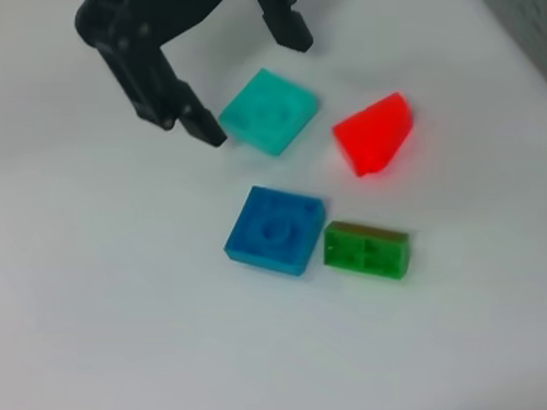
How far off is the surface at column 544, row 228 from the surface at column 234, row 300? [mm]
123 millimetres
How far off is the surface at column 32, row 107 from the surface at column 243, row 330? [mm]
175 millimetres
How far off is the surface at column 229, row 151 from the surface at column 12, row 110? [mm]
123 millimetres
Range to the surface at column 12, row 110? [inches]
17.9 inches
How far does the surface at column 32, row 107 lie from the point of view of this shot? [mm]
453 millimetres
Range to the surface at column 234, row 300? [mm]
363 millimetres
